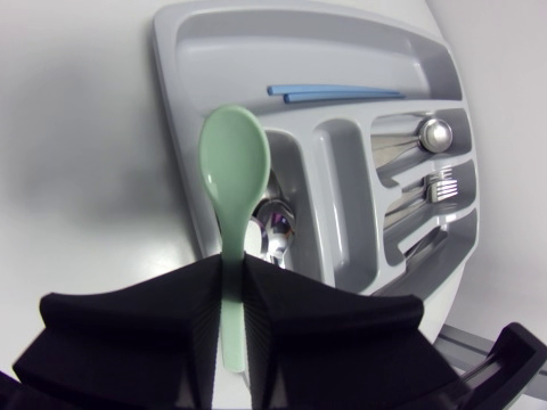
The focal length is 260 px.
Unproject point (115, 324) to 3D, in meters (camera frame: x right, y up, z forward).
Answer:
(-0.026, -0.021, 0.034)

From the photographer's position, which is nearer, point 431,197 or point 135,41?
point 135,41

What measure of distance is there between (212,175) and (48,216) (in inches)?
4.69

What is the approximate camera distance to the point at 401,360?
0.121 ft

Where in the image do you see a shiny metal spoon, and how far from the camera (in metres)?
(277, 222), 0.168 metres

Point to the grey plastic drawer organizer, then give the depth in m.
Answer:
[176, 68], 0.120 m

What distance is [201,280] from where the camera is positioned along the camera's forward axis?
0.230ft

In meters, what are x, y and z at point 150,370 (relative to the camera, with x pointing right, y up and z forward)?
(-0.019, -0.027, 0.032)

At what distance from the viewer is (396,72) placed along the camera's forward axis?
0.851 ft

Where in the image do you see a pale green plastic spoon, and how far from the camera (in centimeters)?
[233,149], 9.1 centimeters

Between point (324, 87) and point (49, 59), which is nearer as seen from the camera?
point (49, 59)

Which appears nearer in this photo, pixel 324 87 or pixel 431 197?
pixel 324 87

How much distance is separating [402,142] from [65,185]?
30.5cm

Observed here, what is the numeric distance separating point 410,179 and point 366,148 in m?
0.101

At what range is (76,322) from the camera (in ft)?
0.109

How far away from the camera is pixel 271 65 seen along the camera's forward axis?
7.07 inches

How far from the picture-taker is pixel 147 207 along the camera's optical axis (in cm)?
14.7

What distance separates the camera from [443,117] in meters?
0.276

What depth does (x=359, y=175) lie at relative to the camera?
18.0cm

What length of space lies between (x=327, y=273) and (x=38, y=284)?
0.197 metres
